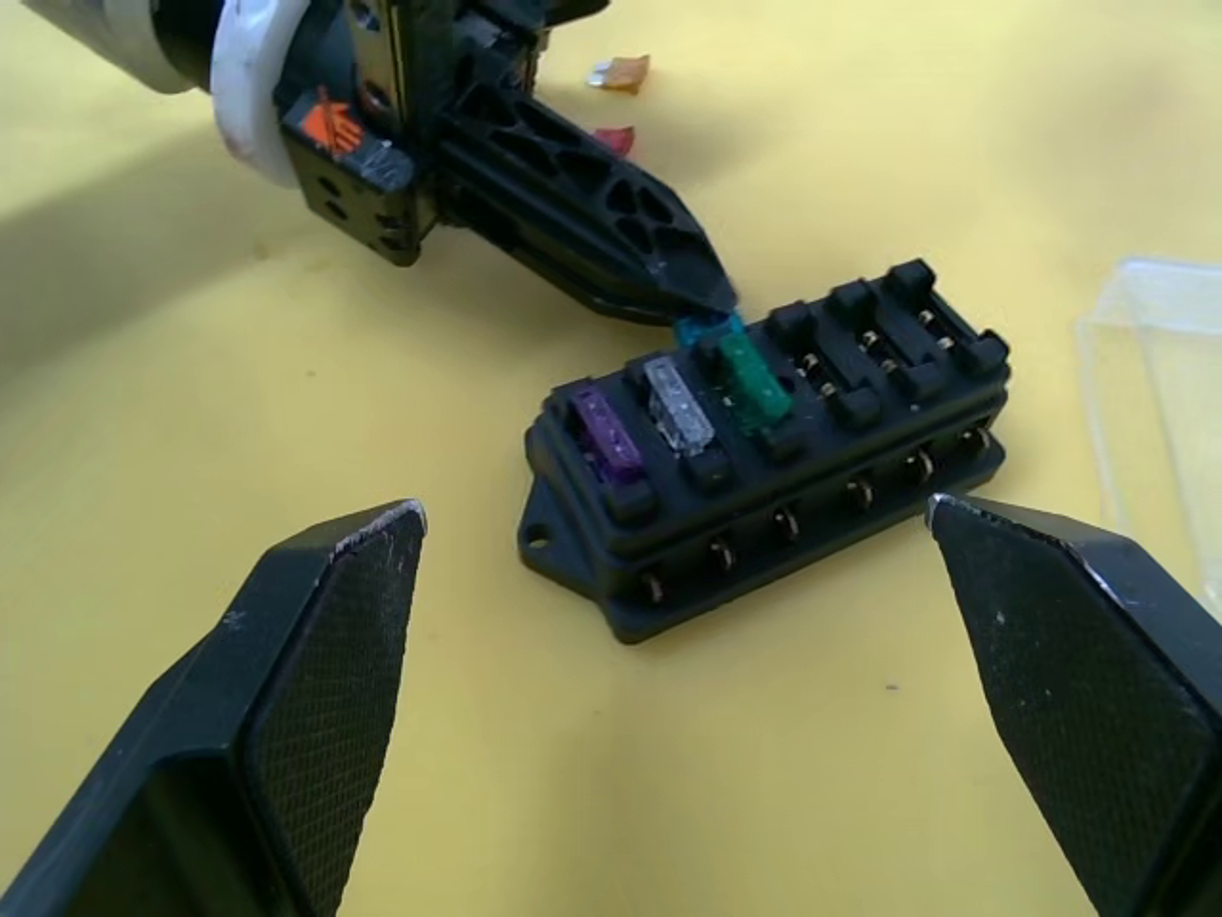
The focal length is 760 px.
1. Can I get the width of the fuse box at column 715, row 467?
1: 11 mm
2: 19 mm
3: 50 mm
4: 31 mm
3
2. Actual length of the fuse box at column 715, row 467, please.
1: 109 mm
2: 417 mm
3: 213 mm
1
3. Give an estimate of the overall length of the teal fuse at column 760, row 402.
19 mm
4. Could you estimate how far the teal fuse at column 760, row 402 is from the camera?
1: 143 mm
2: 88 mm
1
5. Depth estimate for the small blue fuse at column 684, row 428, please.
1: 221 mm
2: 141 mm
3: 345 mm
2
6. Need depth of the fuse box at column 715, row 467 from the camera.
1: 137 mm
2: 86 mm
1
